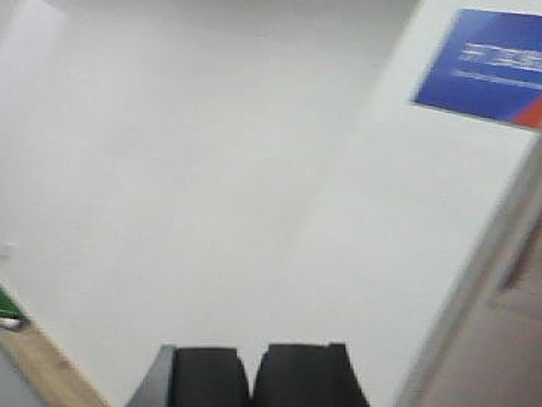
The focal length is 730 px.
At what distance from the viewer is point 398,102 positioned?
246.4 cm

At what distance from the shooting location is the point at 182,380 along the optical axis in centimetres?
10.4

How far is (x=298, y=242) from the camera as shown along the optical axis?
2572 millimetres

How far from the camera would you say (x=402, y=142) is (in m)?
2.406

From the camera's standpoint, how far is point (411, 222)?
2.261m

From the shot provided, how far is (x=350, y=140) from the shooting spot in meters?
2.571

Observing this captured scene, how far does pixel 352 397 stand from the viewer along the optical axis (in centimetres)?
10.3

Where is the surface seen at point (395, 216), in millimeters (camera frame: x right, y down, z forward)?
(390, 42, 2318)

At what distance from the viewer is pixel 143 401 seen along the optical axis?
102 millimetres

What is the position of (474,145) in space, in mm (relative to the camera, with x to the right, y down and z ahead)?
(597, -171, 2185)

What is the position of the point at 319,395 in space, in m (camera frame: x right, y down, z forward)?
(0.007, 0.026, 0.100)

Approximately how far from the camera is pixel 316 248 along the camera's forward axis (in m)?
2.501
